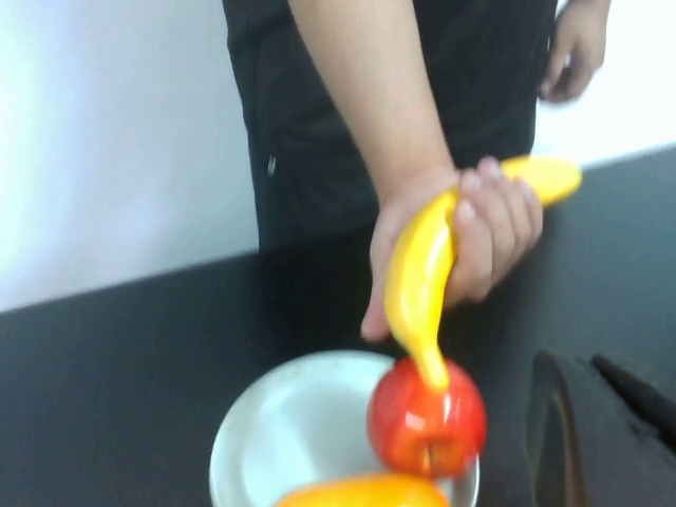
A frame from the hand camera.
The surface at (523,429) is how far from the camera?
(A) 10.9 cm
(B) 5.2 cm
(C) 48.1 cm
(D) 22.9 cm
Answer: (C) 48.1 cm
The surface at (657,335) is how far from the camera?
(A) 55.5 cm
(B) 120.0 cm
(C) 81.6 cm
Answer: (A) 55.5 cm
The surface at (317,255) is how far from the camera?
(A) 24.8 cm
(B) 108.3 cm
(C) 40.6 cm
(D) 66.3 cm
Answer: (D) 66.3 cm
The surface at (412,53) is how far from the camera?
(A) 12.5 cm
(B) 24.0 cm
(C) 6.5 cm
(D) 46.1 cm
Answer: (D) 46.1 cm
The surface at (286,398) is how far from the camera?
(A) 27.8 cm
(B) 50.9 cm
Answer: (B) 50.9 cm
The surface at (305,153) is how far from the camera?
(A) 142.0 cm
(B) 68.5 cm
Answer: (B) 68.5 cm
